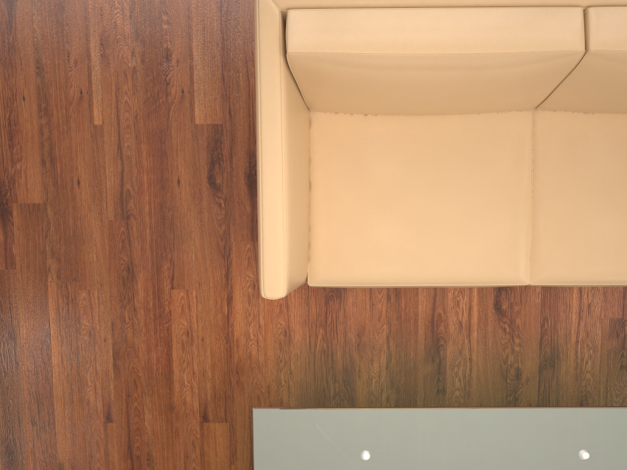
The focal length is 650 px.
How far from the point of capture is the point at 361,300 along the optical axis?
262 cm

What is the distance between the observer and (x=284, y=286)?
6.03 feet

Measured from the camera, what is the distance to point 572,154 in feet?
7.20

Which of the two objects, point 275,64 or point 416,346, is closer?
point 275,64

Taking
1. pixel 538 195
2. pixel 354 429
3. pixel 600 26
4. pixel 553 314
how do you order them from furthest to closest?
pixel 553 314
pixel 538 195
pixel 354 429
pixel 600 26

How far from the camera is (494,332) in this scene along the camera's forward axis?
2615 mm

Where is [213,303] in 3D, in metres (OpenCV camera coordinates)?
(-0.41, 0.28, 2.64)

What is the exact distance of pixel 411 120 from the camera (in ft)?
7.24

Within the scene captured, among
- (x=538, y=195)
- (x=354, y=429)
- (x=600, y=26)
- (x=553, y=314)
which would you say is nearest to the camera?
(x=600, y=26)

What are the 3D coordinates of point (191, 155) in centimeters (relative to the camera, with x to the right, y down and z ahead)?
(-48, -31, 263)

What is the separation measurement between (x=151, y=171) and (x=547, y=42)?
1556 millimetres

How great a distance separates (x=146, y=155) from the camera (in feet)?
8.65

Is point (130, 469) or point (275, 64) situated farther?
point (130, 469)

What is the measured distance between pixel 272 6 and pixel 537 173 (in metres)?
1.03

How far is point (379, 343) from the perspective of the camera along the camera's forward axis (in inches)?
103

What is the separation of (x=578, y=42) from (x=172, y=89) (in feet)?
4.99

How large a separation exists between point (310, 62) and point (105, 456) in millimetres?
1838

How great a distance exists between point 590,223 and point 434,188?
1.77ft

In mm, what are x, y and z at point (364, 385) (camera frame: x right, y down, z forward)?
(209, 619, 2629)

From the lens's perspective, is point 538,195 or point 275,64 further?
point 538,195

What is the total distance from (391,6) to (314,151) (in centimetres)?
57

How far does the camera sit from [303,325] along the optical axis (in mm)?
2632

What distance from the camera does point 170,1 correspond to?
2625 millimetres
